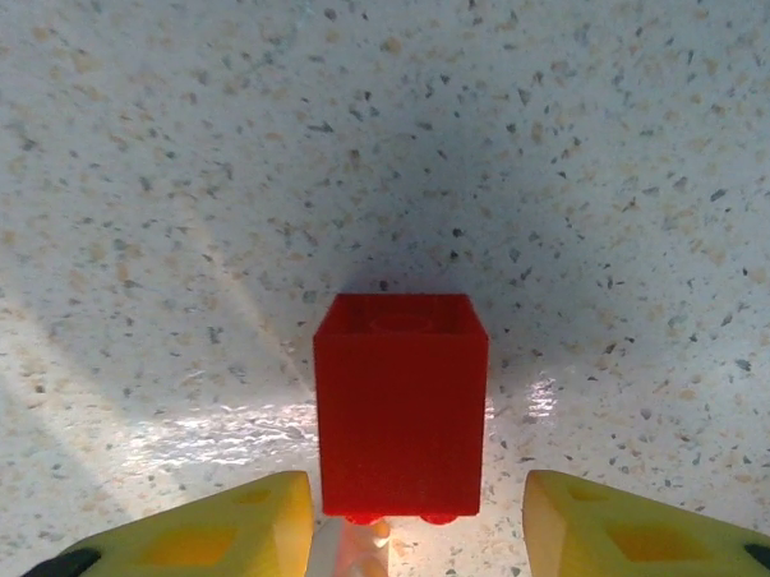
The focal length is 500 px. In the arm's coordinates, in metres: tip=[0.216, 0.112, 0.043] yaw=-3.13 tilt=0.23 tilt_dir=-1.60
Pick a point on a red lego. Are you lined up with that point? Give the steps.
Red lego: at (401, 360)
Going straight down, the gripper lands at: (417, 486)
Offset right in the image ≈ -0.003 m
Offset up in the image ≈ 0.026 m
Image right, in the arm's axes = (cos(yaw), sin(yaw)) = (cos(-3.13), sin(-3.13)) = (-1.000, -0.012)
Image up, in the arm's axes = (-sin(yaw), cos(yaw)) = (0.012, -1.000)
Move = offset right · image right + offset up · image up = -0.003 · (-1.000, -0.012) + 0.026 · (0.012, -1.000) = (0.003, -0.026) m
New position = tip + move = (0.216, 0.112) + (0.003, -0.026) = (0.219, 0.086) m
Length of the move = √(0.003² + (-0.026)²) = 0.026 m
Lined up (within 0.02 m)? 0.026 ≥ 0.02, so no
